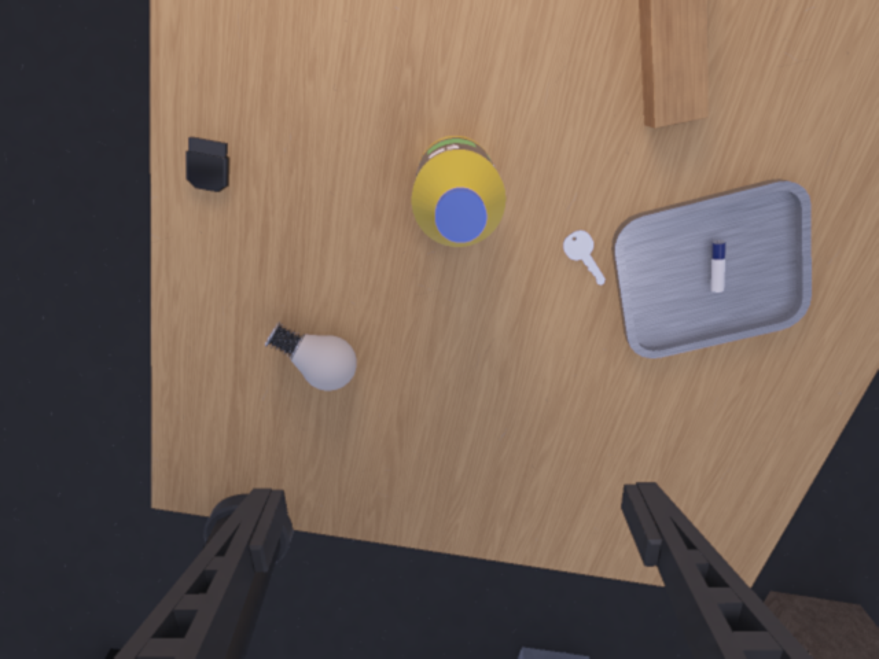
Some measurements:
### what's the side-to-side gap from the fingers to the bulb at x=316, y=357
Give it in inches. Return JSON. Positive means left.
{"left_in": 4.3}

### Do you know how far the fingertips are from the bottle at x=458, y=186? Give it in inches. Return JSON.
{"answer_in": 10.5}

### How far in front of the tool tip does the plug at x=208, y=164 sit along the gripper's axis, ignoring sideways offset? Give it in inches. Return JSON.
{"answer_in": 15.2}

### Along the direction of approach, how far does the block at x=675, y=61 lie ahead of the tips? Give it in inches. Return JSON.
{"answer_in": 14.6}

